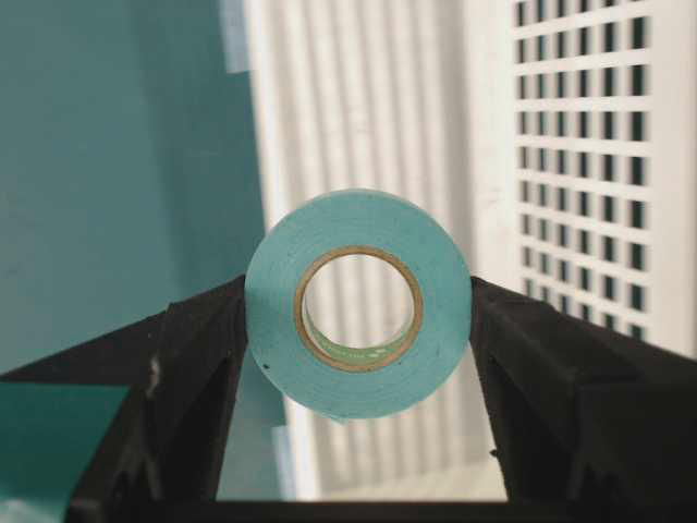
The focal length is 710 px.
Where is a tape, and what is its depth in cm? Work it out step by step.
Pixel: (338, 380)
Endpoints: (358, 190), (358, 417)
Span in pixels = 417 - 190 = 227 px
Physical span ≈ 5.1 cm
Distance from the camera = focal length * physical span / span in pixels = 710 * 5.1 / 227 = 16.0 cm
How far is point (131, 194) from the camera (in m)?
0.318
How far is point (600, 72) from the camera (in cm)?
26.1
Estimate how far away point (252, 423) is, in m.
0.354
